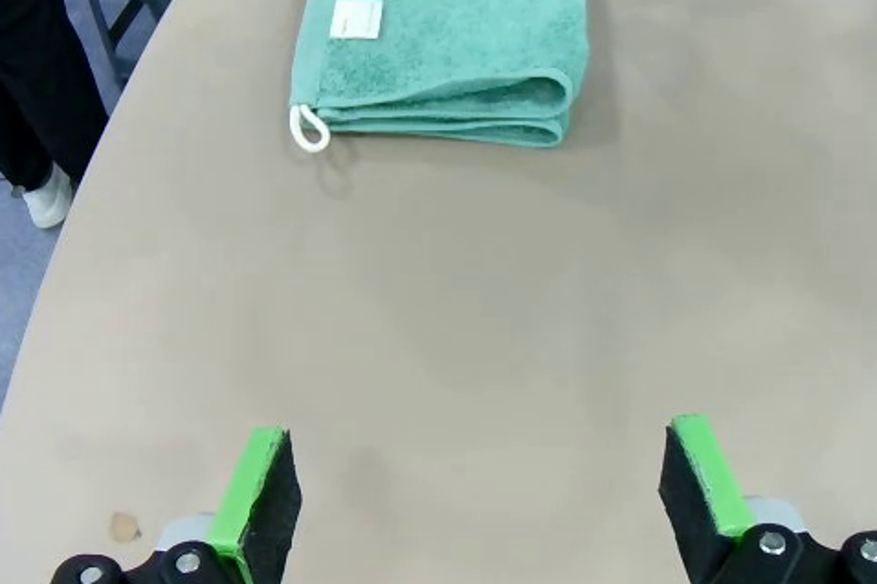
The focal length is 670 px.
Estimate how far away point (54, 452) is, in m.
0.308
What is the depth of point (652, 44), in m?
0.439
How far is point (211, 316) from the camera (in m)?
0.346
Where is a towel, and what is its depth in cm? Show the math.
Position in the image: (441, 32)
Endpoints: (299, 35), (586, 35)
Size in the image = 586 - 299 = 287 px
Real size ≈ 18.3 cm
Distance from the camera = focal length · real size / size in the image = 670 · 18.3 / 287 = 42.7 cm
